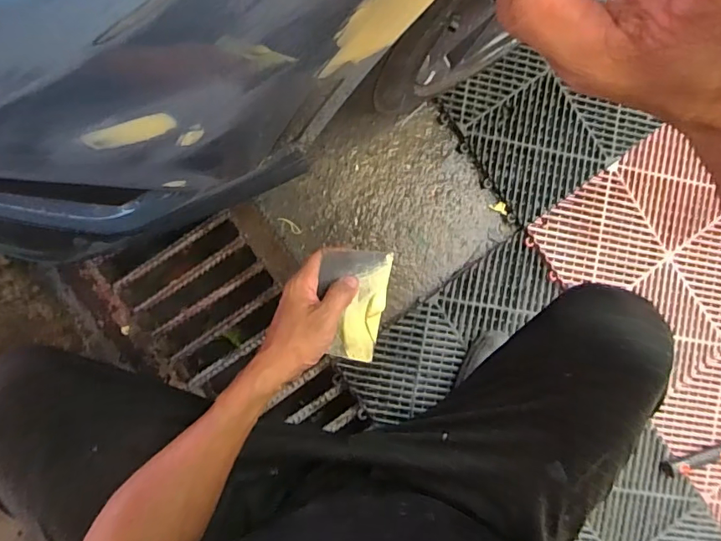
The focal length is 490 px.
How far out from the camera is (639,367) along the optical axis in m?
0.402

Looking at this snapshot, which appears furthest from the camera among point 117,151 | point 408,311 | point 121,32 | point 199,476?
point 408,311

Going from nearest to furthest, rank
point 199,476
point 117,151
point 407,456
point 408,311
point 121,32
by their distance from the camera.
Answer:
point 121,32 < point 117,151 < point 199,476 < point 407,456 < point 408,311

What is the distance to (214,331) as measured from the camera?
31.80 inches

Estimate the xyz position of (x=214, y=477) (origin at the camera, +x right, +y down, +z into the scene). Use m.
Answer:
(-0.133, 0.189, 0.448)

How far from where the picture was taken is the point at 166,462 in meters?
0.433

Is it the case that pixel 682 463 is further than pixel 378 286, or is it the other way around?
pixel 682 463

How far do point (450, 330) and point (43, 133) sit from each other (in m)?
0.694

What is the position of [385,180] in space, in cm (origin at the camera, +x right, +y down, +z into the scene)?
(4.3, -15.2, 83.0)

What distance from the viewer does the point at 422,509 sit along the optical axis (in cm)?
45.3

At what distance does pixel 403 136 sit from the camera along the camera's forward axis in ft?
2.734

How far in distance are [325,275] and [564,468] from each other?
288 mm

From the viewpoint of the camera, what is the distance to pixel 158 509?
0.415 m

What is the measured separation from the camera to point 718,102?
7.00 inches

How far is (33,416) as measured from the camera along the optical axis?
446 millimetres

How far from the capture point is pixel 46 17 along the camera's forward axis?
18.0 centimetres

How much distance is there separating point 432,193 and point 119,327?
1.838ft

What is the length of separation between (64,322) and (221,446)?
19.23 inches

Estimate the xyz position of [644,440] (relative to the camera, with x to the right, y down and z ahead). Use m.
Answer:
(0.513, 0.308, 0.887)

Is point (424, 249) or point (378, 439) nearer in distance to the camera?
point (378, 439)

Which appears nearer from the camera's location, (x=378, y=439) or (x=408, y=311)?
(x=378, y=439)

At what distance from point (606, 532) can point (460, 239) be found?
603mm

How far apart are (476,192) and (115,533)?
2.288 feet
